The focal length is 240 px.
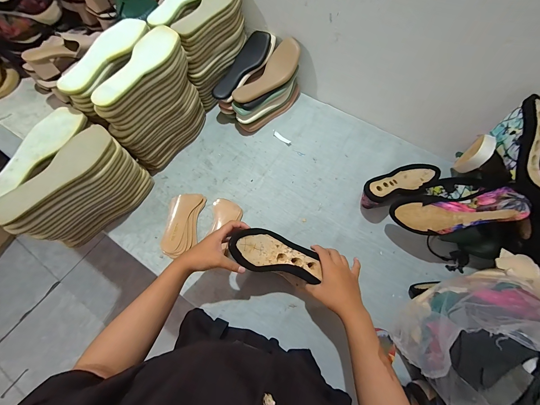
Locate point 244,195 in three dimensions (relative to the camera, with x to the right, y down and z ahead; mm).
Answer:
(-68, -20, 655)

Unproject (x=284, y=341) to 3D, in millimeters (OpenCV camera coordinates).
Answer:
(30, 288, 501)

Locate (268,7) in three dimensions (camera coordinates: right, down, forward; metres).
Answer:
(-0.005, -0.518, 0.643)

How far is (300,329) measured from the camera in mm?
512

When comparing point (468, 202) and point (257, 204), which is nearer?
point (468, 202)

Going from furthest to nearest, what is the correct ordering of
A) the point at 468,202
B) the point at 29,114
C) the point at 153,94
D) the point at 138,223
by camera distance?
the point at 29,114, the point at 138,223, the point at 153,94, the point at 468,202

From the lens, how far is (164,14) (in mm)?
607

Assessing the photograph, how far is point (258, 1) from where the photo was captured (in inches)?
25.57

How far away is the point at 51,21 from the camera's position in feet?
2.557

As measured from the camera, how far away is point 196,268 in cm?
42.9

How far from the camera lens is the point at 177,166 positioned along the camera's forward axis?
2.268 feet

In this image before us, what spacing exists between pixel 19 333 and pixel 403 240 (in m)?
1.763

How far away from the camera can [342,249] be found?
59.6 cm

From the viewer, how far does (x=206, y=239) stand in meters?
0.466

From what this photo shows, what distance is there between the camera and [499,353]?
1.192 feet

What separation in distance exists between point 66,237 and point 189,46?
1.735ft

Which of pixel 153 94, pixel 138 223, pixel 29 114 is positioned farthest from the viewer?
pixel 29 114

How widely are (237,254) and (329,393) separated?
285 mm

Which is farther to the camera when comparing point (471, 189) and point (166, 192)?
point (166, 192)

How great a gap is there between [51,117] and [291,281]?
0.620 metres

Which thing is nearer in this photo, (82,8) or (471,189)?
(471,189)

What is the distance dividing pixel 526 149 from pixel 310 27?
53.0cm

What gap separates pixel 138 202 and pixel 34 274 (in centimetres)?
121.3
